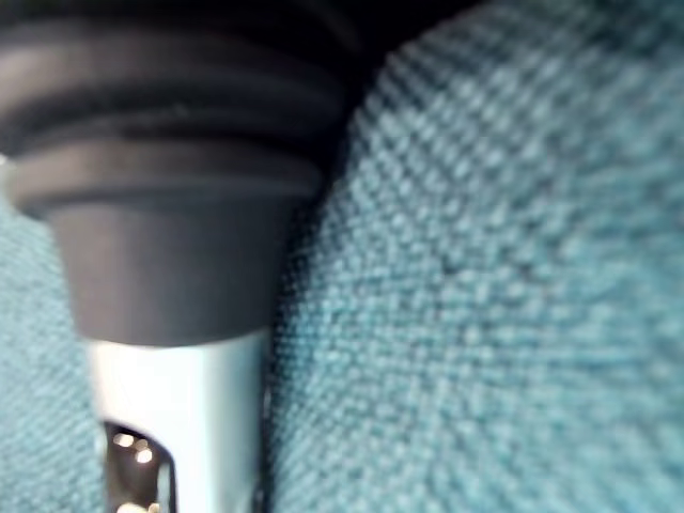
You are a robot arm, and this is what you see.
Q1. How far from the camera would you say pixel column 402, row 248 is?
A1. roughly 8.6 cm

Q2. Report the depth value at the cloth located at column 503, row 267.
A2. roughly 7.3 cm

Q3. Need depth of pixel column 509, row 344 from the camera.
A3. roughly 7.2 cm

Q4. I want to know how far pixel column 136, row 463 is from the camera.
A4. roughly 6.7 cm

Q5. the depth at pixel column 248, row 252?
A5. roughly 6.3 cm

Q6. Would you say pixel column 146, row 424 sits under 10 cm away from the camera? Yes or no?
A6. yes

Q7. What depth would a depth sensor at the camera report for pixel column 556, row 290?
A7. roughly 6.8 cm

